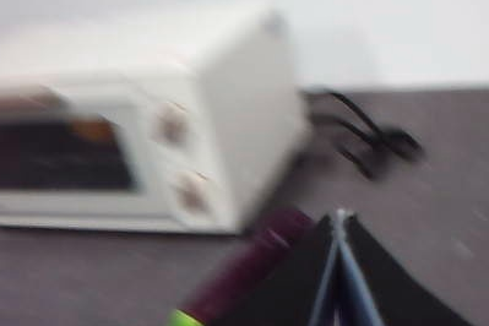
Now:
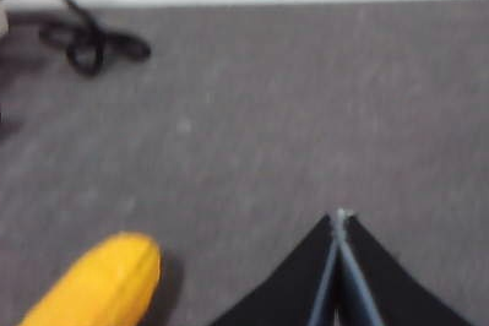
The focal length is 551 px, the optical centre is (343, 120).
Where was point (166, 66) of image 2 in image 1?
[436, 170]
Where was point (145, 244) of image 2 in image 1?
out of view
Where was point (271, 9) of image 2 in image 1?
out of view
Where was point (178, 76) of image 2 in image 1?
[449, 183]
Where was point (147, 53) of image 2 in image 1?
[419, 153]
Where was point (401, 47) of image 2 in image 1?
out of view
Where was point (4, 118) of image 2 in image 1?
hidden
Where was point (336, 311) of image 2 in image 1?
on the gripper
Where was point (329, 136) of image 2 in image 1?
out of view
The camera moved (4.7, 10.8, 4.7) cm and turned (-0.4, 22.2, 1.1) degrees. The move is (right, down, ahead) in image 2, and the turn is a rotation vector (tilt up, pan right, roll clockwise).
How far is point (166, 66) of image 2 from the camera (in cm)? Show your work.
In image 1: (436, 170)
Lens distortion: small
Corrected for the turn = (436, 170) rotated by (0.4, -22.2, -1.1) degrees = (221, 167)
Shift in y = 167 − 66 = 101 px
Pixels from centre = 167 − 120 = 47 px
Depth = (focal length × move down − pixels from centre × move ahead) ÷ shift = (551 × 10.8 − 47 × 4.7) ÷ 101 = (5950.8 − 220.9) ÷ 101 = 5729.9 ÷ 101 = 56.7 cm
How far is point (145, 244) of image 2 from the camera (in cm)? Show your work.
In image 1: out of view, so can't triangulate
Depth ≈ 28.9 cm
